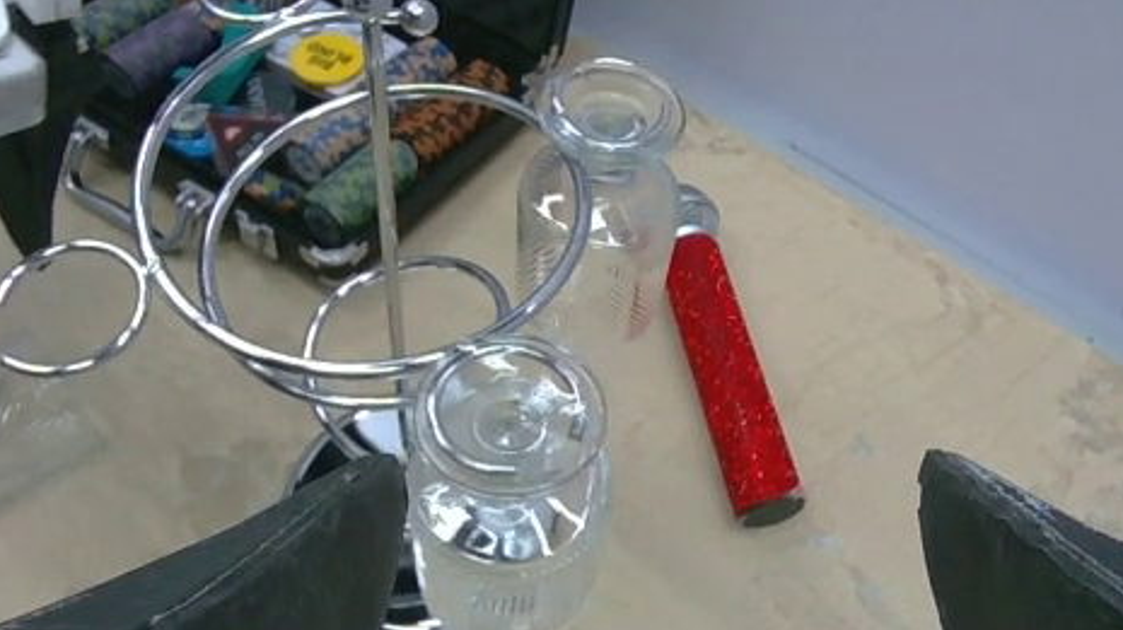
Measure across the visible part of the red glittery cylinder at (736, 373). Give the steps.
Actual span ≈ 3.7 cm
Opposite edges: (697, 387), (759, 366)
Apparent span = √((759 - 697)² + (387 - 366)²) = 65 px
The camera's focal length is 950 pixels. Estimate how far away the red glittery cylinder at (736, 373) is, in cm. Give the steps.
Depth = focal length · actual span / apparent span = 950 · 3.7 / 65 = 54.1 cm
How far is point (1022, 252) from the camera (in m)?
0.677
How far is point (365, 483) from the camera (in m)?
0.132
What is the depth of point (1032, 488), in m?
0.569
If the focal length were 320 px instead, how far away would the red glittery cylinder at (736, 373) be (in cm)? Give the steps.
Depth = focal length · actual span / apparent span = 320 · 3.7 / 65 = 18.2 cm
